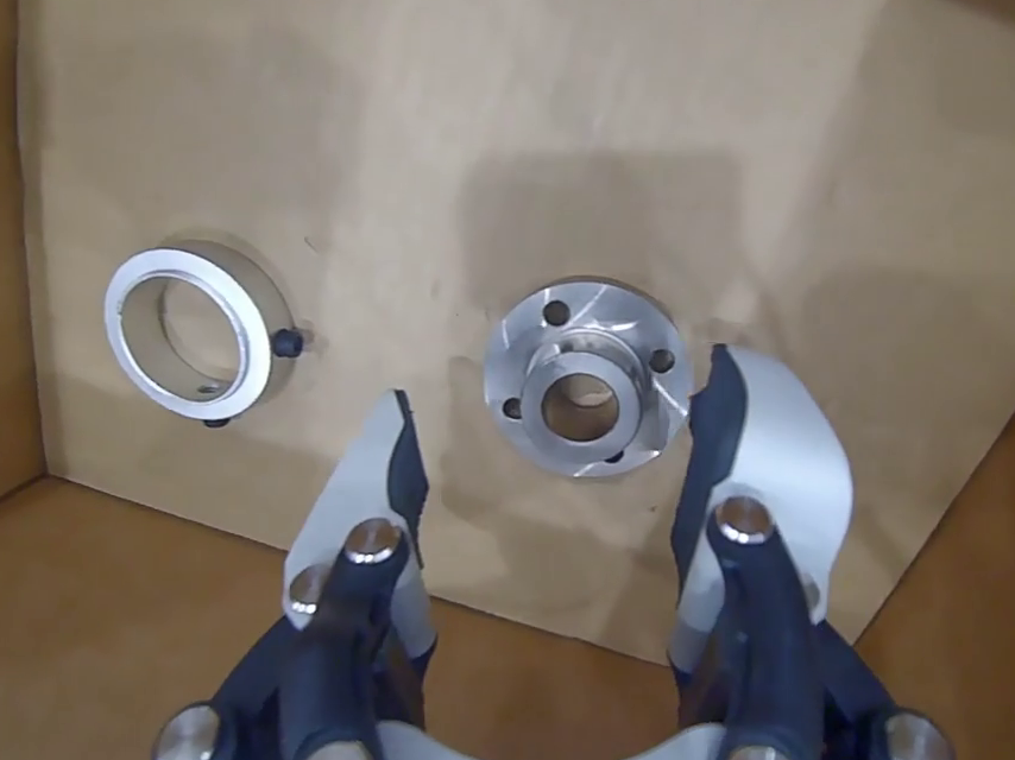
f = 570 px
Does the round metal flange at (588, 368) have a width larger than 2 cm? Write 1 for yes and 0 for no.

1

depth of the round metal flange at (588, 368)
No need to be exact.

around 14 cm

